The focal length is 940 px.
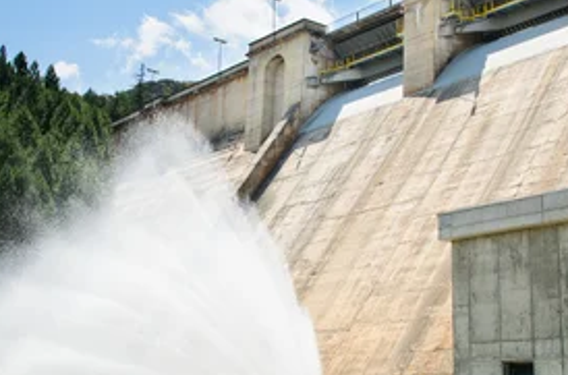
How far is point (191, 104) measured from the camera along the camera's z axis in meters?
64.8

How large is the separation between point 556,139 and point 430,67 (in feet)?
42.9

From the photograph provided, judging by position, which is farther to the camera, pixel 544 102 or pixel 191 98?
pixel 191 98

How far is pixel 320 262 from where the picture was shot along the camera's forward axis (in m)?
36.1

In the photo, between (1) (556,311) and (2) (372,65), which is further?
(2) (372,65)

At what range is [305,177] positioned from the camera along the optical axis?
45236 mm

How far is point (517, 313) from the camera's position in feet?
58.4

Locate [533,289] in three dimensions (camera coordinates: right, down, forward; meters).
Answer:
(4.67, 1.89, 17.58)

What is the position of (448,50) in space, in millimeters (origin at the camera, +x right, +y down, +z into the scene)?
(7765, -6442, 44282)

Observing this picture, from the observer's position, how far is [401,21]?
4979cm

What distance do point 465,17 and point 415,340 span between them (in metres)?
21.4

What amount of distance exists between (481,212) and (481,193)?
1370 cm

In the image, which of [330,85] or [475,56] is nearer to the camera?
[475,56]

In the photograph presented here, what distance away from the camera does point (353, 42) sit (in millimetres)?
53586

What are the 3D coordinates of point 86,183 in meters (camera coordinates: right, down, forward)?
(-9.87, -0.21, 47.37)

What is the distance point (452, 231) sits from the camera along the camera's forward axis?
19231mm

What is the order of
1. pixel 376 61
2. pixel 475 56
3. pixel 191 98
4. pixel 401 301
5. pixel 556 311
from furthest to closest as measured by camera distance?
pixel 191 98, pixel 376 61, pixel 475 56, pixel 401 301, pixel 556 311

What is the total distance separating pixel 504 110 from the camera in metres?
36.3

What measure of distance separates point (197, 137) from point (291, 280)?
2849cm

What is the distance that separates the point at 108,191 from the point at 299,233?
13.4 metres

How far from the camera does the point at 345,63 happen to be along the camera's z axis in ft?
176

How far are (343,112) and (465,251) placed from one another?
3041 centimetres

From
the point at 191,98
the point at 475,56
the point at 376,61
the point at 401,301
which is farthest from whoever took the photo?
the point at 191,98
